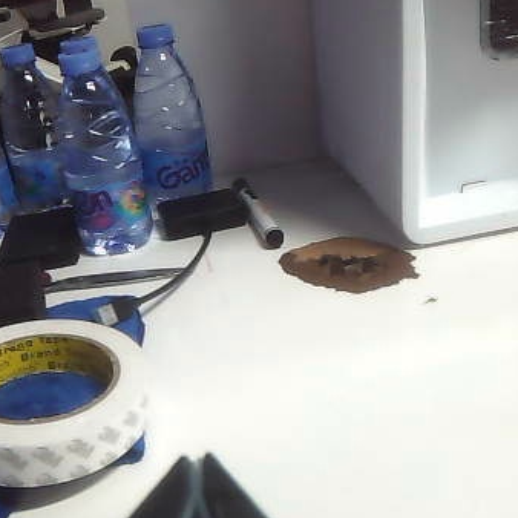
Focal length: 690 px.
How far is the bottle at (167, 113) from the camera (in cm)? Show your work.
Actual span ≈ 15.4 cm
Edges: (153, 25), (181, 196)
Span in pixels = √((181 − 153)² + (196 − 25)²) = 173 px
Depth = focal length × actual span / span in pixels = 690 × 15.4 / 173 = 61.4 cm
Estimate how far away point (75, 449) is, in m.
0.34
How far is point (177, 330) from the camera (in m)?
0.48
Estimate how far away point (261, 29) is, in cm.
69.5
